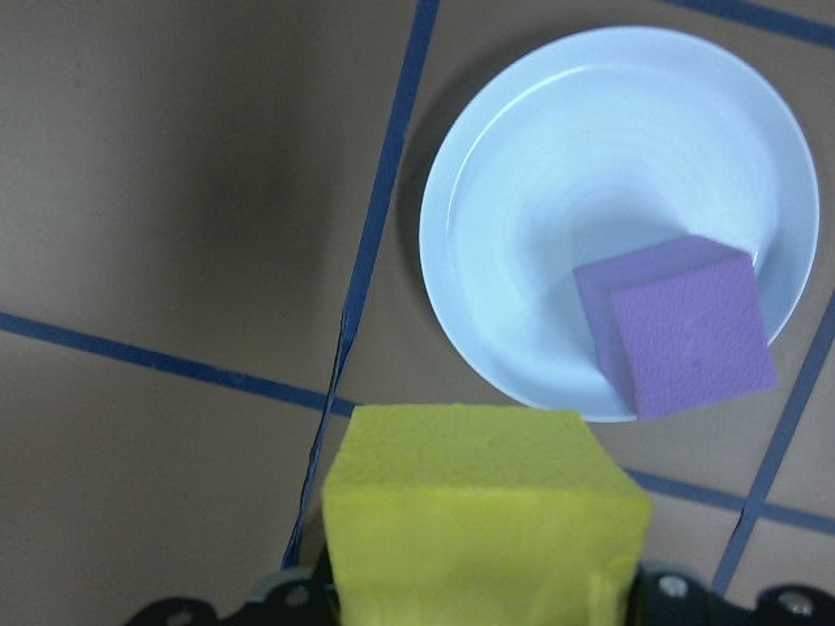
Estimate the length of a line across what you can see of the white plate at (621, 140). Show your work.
True span ≈ 19.0 cm
Edge pixels: (438, 316), (792, 116)
Apparent span = √((792 - 438)² + (316 - 116)²) = 407 px
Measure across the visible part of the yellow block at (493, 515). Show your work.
True span ≈ 6.2 cm
Edge pixels: (324, 515), (650, 515)
Apparent span = 650 - 324 = 326 px
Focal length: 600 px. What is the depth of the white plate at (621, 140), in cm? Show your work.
Depth = focal length × true span / apparent span = 600 × 19.0 / 407 = 28.0 cm
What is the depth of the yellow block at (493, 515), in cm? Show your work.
Depth = focal length × true span / apparent span = 600 × 6.2 / 326 = 11.4 cm
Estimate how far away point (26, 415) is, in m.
0.34
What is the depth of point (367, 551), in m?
0.12
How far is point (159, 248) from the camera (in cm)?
31.4
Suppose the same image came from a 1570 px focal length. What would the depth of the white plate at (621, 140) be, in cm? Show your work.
Depth = focal length × true span / apparent span = 1570 × 19.0 / 407 = 73.3 cm
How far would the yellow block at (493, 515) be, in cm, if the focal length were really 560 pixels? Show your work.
Depth = focal length × true span / apparent span = 560 × 6.2 / 326 = 10.7 cm
